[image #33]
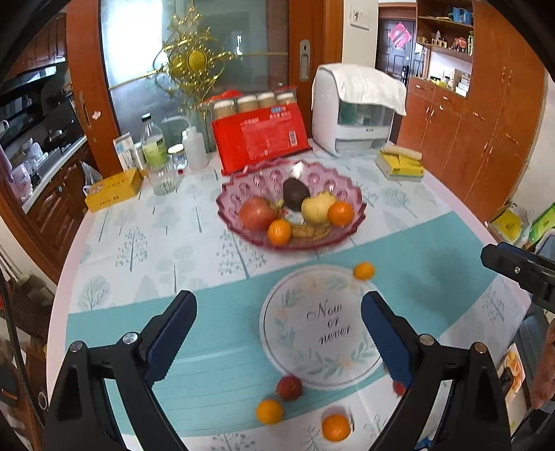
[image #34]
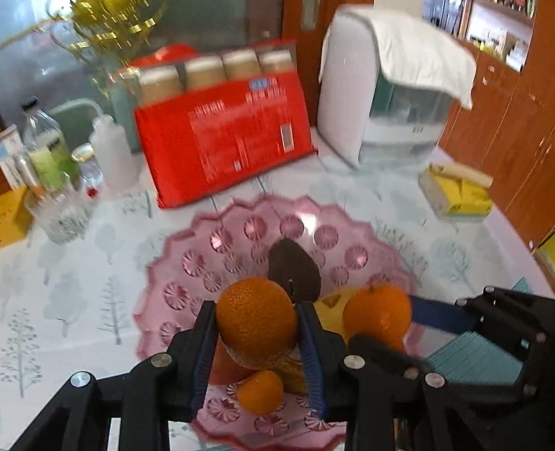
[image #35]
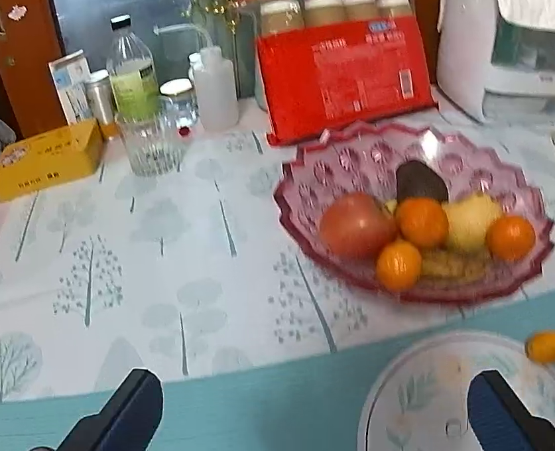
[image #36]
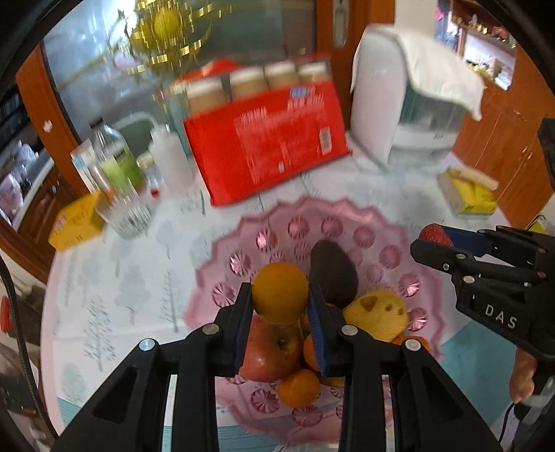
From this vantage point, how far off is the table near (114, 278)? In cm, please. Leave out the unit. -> 28.5
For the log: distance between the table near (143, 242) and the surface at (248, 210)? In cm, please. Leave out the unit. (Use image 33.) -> 25.2
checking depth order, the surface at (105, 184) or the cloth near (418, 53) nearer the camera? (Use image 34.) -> cloth near (418, 53)
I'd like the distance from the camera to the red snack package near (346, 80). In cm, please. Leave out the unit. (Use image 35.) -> 54.2
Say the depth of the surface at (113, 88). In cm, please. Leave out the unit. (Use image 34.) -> 41.7
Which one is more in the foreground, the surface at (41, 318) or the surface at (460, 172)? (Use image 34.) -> surface at (41, 318)
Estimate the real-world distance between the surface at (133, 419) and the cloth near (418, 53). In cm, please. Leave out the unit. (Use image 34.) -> 49.2
